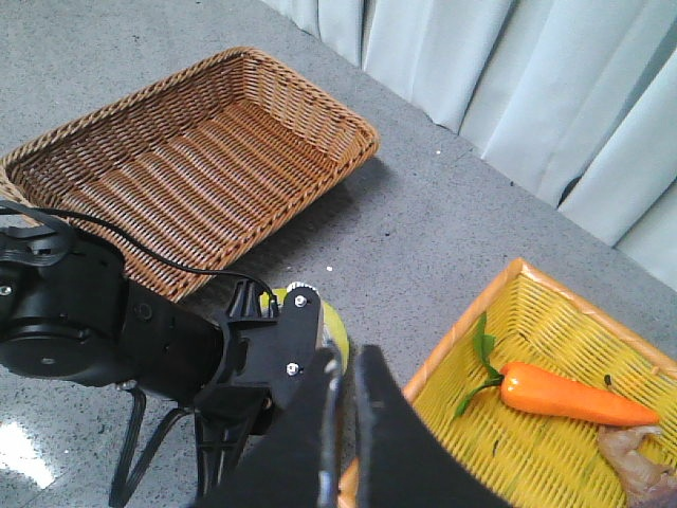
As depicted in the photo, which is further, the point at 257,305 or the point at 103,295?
the point at 257,305

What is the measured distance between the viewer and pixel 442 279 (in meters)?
0.563

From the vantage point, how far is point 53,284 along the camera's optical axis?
23.7 cm

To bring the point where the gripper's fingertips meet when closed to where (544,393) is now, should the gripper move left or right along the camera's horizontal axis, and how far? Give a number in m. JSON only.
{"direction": "right", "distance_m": 0.173}

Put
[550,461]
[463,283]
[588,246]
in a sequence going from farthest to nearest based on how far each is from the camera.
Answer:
1. [588,246]
2. [463,283]
3. [550,461]

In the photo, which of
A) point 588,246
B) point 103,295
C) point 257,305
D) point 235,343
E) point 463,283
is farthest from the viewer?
point 588,246

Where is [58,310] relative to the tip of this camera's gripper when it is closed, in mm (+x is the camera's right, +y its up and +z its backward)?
(-128, 2, -116)

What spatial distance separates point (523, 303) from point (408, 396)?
170 millimetres

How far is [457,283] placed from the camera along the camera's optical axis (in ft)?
1.844

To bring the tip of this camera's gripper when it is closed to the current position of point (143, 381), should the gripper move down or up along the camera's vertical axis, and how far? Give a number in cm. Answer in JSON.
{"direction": "down", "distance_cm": 4.4}

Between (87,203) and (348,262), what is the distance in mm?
283

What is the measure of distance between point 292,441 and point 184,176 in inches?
21.64

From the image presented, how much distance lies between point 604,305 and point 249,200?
0.406 meters

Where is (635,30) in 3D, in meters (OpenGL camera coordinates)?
(0.260, 0.189, -0.464)

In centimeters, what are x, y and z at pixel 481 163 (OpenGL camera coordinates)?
(18.2, 10.4, -67.7)

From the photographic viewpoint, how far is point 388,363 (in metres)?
0.497

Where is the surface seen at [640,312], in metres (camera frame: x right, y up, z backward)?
(0.323, -0.076, -0.567)

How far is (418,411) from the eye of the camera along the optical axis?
1.387ft

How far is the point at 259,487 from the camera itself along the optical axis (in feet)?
0.216

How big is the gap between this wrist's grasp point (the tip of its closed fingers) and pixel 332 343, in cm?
34.5

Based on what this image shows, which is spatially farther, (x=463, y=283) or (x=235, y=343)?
(x=463, y=283)

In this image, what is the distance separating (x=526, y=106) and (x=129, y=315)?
1.550 ft

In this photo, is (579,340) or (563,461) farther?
(579,340)

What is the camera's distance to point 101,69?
701mm

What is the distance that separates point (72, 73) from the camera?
0.689m

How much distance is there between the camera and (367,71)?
75.7cm

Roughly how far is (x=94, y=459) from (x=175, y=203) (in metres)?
0.260
